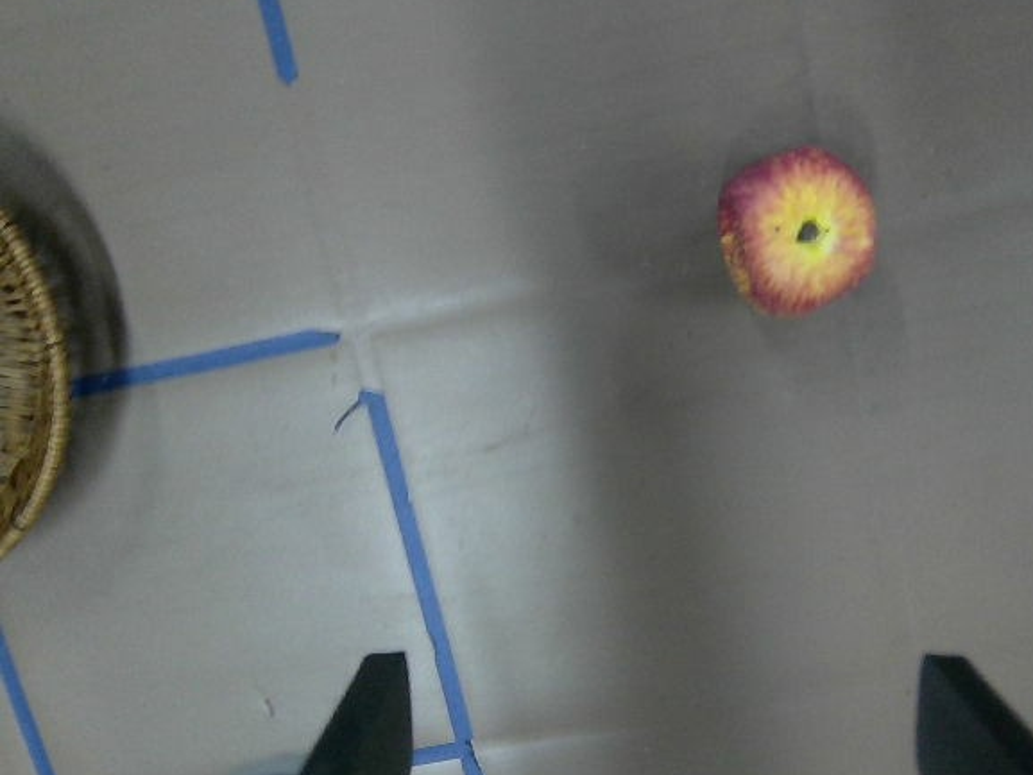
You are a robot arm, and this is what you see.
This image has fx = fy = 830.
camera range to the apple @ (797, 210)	33.0 cm
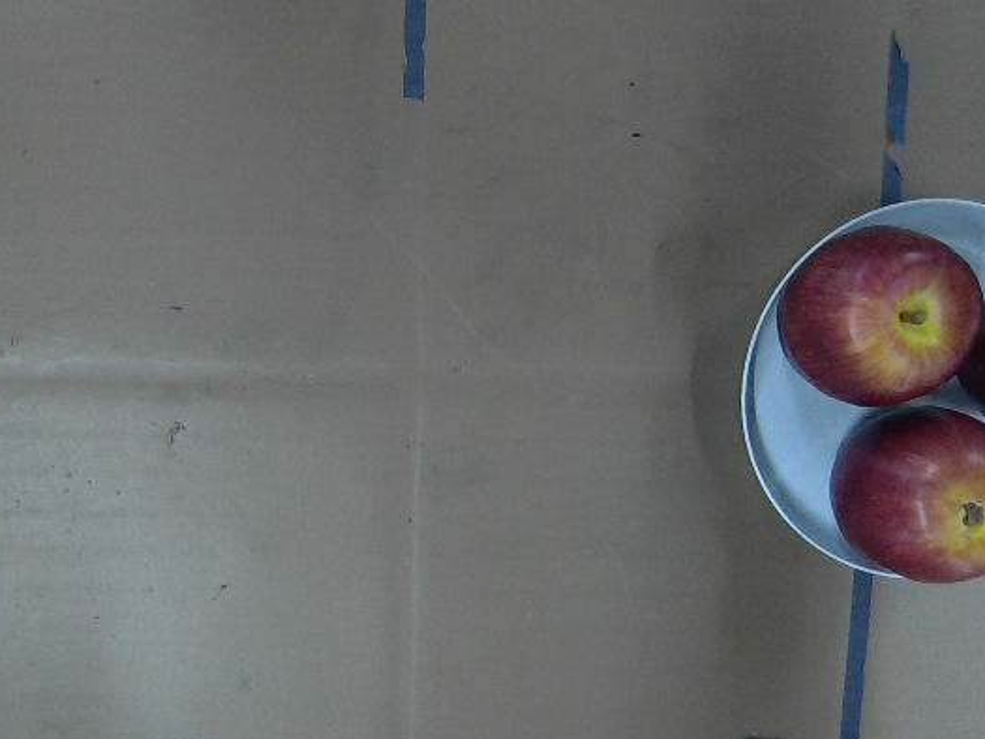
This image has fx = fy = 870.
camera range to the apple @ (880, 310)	36.0 cm
